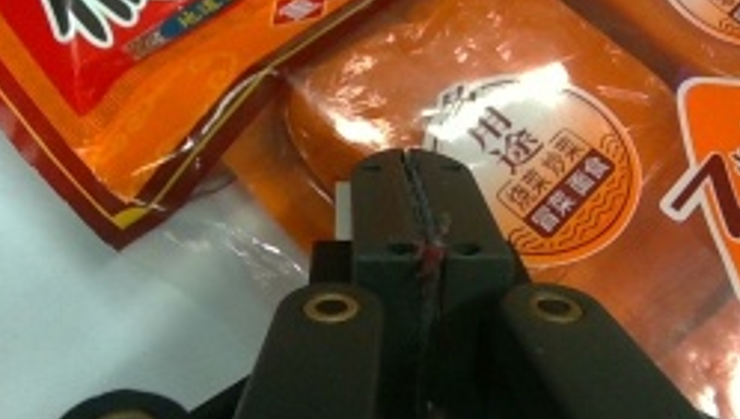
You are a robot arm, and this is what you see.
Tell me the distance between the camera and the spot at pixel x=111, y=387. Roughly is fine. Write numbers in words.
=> Four inches
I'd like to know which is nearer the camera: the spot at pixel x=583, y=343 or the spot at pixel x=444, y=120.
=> The spot at pixel x=583, y=343
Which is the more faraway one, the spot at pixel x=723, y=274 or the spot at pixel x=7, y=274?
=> The spot at pixel x=7, y=274
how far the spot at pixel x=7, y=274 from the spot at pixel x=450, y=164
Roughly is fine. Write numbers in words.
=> Three inches
